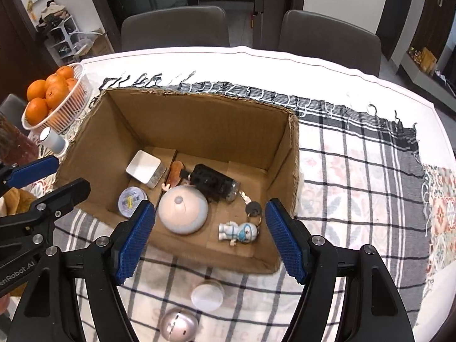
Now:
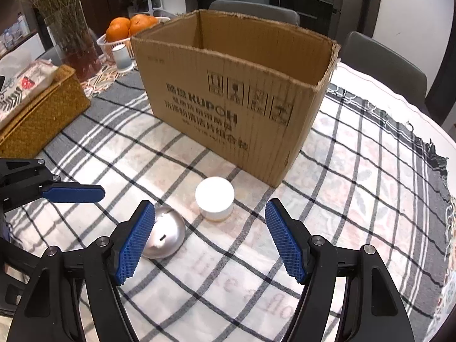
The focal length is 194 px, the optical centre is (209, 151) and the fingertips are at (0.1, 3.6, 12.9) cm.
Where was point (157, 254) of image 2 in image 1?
[183, 341]
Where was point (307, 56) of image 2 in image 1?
[259, 128]
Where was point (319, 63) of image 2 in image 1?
[274, 131]
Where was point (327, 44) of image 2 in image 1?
[281, 114]
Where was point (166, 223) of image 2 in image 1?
[181, 322]
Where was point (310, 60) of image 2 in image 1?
[263, 131]
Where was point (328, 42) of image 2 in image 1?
[282, 111]
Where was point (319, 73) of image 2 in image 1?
[273, 139]
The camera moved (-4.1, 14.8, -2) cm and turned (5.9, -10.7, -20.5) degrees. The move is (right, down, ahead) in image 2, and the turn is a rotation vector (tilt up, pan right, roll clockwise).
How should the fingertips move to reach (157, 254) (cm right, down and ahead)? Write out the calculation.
Same point in image 1: (183, 341)
Lens distortion: too large to triangulate
Depth ~ 17.1 cm
Right of the camera ~ -5.3 cm
Down from the camera ~ 10.4 cm
From the fingertips = (right, down, depth) - fingertips = (-5.3, 10.4, 17.1) - (0.1, 3.6, 12.9) = (-5.4, 6.8, 4.2) cm
Between the fingers? no
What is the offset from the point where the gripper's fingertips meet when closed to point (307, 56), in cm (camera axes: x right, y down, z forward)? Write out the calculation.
Same point in image 1: (259, 128)
Lens distortion: too large to triangulate
Depth ~ 21.4 cm
Right of the camera ~ 13.3 cm
Down from the camera ~ -12.8 cm
From the fingertips = (right, down, depth) - fingertips = (13.3, -12.8, 21.4) - (0.1, 3.6, 12.9) = (13.2, -16.4, 8.5) cm
Between the fingers? no
